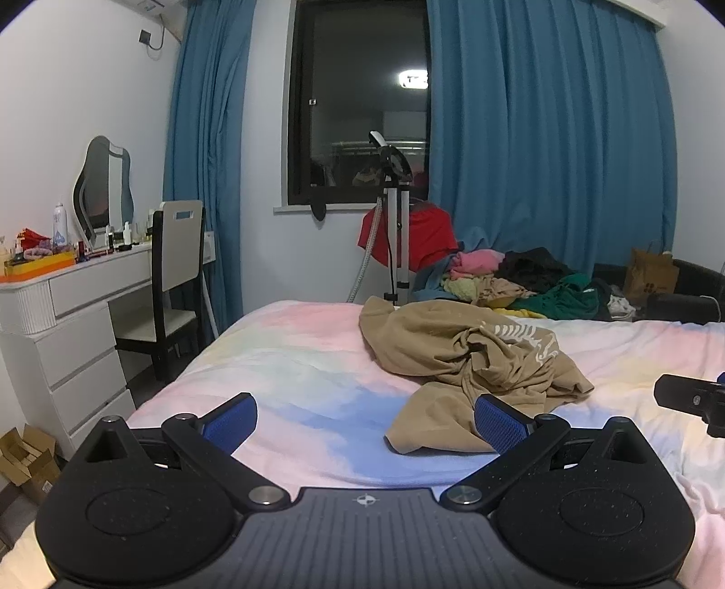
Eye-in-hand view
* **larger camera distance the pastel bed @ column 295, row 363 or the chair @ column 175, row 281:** The chair.
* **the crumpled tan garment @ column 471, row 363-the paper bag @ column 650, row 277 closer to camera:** The crumpled tan garment.
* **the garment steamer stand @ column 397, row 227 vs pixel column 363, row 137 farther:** Pixel column 363, row 137.
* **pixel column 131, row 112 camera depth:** 1.2 metres.
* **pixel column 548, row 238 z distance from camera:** 1.5 metres.
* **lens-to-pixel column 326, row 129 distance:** 1.7 metres.
